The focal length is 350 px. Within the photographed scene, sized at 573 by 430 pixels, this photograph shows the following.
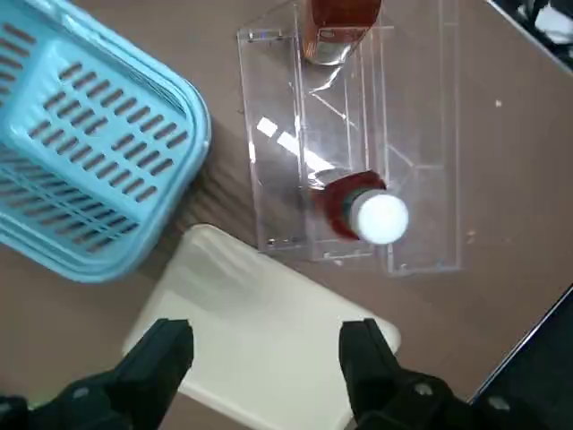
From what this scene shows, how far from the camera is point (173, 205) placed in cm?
35.2

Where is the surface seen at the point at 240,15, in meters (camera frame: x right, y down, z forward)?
(-0.069, -0.285, 0.483)

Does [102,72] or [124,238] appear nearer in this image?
[124,238]

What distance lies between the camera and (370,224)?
24.9 centimetres

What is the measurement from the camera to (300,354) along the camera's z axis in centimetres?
55.7

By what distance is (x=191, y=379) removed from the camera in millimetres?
559

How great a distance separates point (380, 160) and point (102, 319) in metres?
0.497

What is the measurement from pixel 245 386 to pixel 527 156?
1.878 feet

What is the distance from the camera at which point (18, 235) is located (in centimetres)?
34.5

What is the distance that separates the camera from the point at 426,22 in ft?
1.612

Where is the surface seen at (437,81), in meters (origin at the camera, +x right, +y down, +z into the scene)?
(0.217, -0.201, 0.503)

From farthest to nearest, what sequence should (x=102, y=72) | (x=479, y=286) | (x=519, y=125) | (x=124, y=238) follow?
1. (x=479, y=286)
2. (x=519, y=125)
3. (x=102, y=72)
4. (x=124, y=238)

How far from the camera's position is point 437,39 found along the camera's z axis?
49.5 centimetres

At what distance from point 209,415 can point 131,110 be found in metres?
0.497

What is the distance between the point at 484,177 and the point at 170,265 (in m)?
0.500

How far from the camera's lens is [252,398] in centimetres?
56.7

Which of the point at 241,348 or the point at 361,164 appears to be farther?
the point at 241,348

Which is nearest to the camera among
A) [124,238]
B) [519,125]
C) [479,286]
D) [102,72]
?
[124,238]

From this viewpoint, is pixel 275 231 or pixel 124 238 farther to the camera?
pixel 275 231

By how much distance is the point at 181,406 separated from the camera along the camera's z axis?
567mm

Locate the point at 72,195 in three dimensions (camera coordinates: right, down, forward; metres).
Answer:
(-0.293, -0.031, 0.463)

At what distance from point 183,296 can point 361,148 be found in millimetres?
354

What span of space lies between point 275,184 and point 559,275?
48.0 cm
